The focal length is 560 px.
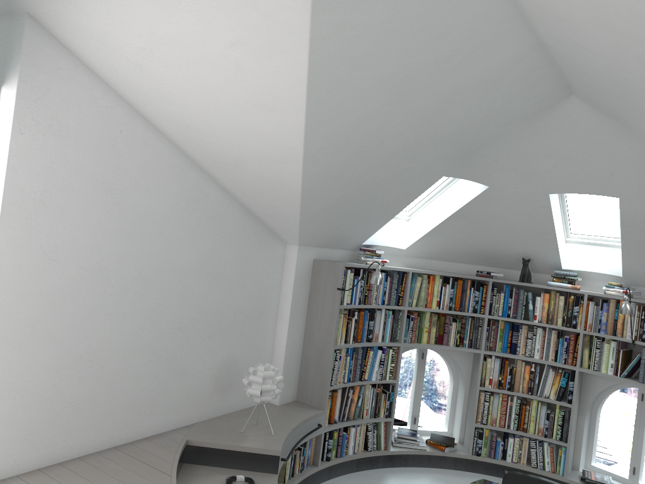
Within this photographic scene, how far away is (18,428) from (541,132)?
4.20 metres

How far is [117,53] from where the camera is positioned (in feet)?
10.2

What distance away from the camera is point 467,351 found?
19.4 ft

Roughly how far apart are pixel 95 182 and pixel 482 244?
3987mm

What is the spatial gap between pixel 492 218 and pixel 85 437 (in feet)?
13.1

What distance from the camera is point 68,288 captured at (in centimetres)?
340

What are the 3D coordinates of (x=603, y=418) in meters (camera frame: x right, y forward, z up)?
(12.67, 25.16, -8.69)

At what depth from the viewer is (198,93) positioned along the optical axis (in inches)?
127

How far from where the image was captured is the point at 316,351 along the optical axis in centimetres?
525

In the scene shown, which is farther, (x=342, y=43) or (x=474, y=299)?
(x=474, y=299)

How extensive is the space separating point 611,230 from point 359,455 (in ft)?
48.3

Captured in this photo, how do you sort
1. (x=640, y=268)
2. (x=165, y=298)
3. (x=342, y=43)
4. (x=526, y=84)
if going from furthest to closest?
1. (x=640, y=268)
2. (x=165, y=298)
3. (x=526, y=84)
4. (x=342, y=43)

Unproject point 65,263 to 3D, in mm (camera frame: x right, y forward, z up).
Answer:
(-1551, 3374, -233)

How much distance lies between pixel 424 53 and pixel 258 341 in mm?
3046

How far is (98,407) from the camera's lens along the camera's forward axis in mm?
3661

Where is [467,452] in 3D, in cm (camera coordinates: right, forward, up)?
(155, 599, -243)

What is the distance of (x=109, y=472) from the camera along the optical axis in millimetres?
3410

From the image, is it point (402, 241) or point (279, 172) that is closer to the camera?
point (279, 172)

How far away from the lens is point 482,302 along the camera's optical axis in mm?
6001

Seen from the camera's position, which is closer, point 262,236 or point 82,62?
point 82,62

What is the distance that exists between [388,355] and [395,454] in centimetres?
104

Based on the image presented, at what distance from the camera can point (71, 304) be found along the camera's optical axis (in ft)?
11.3

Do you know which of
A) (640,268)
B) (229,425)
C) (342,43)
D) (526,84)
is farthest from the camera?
(640,268)
